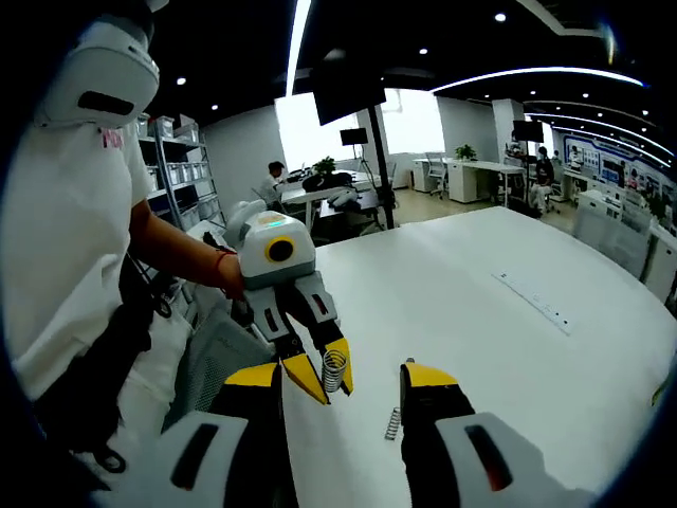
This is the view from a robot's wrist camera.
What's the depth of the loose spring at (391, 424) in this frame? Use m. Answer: About 0.255 metres
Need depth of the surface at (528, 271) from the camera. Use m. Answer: About 0.480 metres
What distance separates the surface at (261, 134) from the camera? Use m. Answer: About 3.774 metres
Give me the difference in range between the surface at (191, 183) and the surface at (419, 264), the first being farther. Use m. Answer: About 1.513 metres
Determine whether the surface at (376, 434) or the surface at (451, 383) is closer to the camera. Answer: The surface at (451, 383)
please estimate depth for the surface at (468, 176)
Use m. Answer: About 3.191 metres
